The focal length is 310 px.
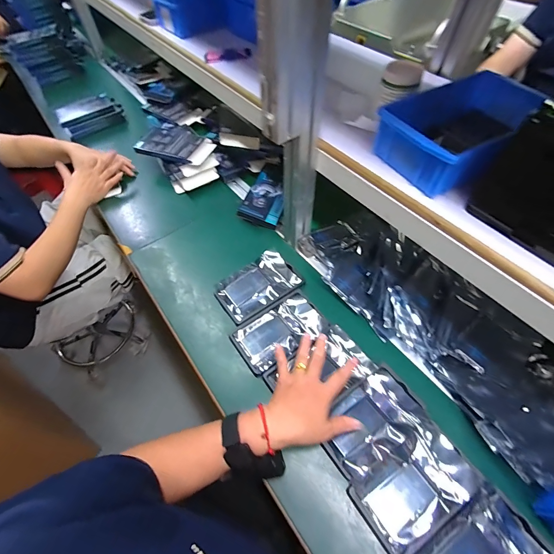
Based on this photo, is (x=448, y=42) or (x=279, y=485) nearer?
(x=279, y=485)

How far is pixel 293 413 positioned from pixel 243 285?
0.27 metres

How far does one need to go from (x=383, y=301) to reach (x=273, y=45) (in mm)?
408

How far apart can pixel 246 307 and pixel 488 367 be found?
39.7 centimetres

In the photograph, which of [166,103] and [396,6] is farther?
[396,6]

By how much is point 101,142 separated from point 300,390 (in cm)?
97.9

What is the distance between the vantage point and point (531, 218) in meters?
0.34

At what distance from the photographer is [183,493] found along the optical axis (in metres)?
0.35

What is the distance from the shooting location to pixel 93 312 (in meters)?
0.89

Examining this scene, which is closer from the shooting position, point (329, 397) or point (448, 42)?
point (329, 397)

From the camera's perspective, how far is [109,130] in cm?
93.9

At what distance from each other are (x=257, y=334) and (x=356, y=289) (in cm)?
20.0

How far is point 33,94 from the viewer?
1.09m

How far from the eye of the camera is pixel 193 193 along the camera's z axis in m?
0.77

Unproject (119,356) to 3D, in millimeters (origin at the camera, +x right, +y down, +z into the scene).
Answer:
(-654, 330, 1213)

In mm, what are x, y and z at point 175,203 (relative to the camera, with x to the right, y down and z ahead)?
(-256, -181, 756)

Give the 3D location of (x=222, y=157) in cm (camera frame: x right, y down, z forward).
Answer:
(-14.5, -30.9, 80.0)

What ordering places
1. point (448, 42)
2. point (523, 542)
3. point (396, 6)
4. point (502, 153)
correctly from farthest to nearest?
point (396, 6), point (448, 42), point (523, 542), point (502, 153)

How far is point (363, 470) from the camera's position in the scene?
0.42m

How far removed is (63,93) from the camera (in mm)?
1135

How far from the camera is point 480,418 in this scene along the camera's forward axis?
0.44 meters

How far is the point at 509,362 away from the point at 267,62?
546 millimetres

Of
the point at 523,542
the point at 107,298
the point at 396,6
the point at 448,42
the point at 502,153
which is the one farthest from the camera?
the point at 396,6
